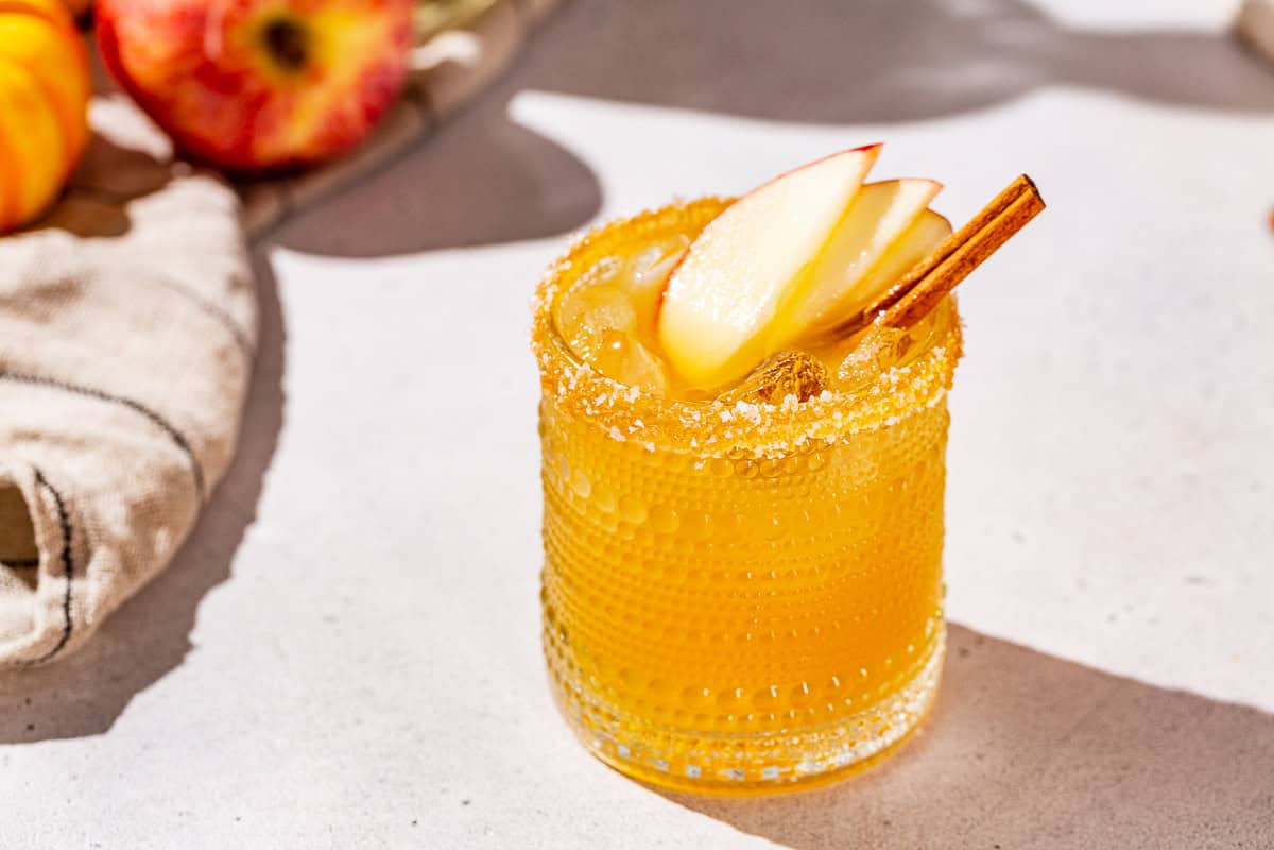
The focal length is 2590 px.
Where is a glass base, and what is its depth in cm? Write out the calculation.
Pixel: (747, 752)
Edge pixels: (587, 748), (919, 721)
Size in pixels = sqrt((919 - 587)**2 + (748 - 721)**2) = 333 px
True size ~ 6.9 cm
Distance from the camera = focal length * true size / size in pixels = 2590 * 6.9 / 333 = 53.7 cm
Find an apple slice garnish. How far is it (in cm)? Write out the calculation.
Pixel: (754, 268)
Edge pixels: (675, 368), (868, 146)
Size in pixels = sqrt((868 - 675)**2 + (368 - 146)**2) = 294 px
True size ~ 5.8 cm
Distance from the camera = focal length * true size / size in pixels = 2590 * 5.8 / 294 = 51.1 cm
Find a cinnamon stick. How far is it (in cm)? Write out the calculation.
Pixel: (949, 261)
Edge pixels: (822, 338), (1038, 190)
Size in pixels = sqrt((1038 - 822)**2 + (338 - 190)**2) = 262 px
True size ~ 5.1 cm
Distance from the camera = focal length * true size / size in pixels = 2590 * 5.1 / 262 = 50.4 cm
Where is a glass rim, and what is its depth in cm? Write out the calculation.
Pixel: (719, 414)
Edge pixels: (535, 330), (936, 403)
Size in pixels = sqrt((936 - 535)**2 + (403 - 330)**2) = 408 px
True size ~ 7.8 cm
Distance from the camera = focal length * true size / size in pixels = 2590 * 7.8 / 408 = 49.5 cm
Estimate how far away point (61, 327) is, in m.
0.636
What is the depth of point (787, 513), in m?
0.502
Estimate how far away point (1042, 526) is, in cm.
61.7
